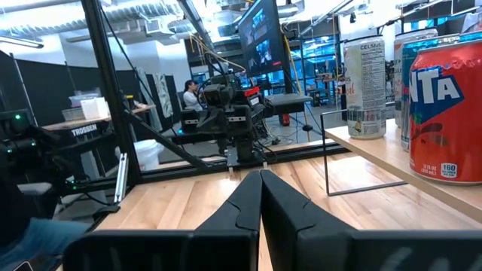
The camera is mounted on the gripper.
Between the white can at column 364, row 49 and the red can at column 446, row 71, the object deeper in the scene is the white can.
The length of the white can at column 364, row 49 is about 15.5 cm.
